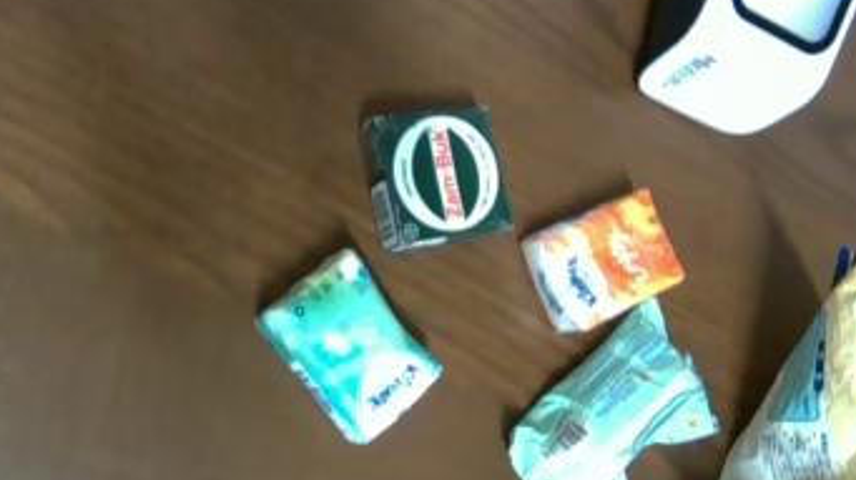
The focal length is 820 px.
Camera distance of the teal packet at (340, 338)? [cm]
35.8
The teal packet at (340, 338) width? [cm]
5.0
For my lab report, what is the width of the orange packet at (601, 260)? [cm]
5.2
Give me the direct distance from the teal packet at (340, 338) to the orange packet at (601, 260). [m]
0.150
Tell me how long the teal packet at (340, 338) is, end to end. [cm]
7.5
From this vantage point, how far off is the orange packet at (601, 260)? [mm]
414
